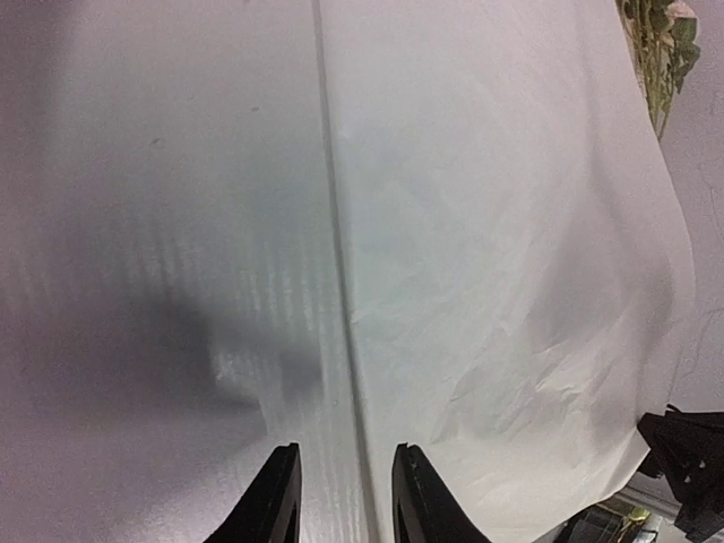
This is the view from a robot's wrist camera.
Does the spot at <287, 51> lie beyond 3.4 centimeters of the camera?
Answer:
Yes.
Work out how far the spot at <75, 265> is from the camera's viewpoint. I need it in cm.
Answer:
The depth is 6.4 centimeters.
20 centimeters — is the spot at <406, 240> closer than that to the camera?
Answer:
Yes.
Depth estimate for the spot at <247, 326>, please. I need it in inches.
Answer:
About 3.6 inches.
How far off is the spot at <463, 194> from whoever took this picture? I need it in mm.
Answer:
Close to 138 millimeters.
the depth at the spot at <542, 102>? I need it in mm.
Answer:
Depth: 173 millimeters.
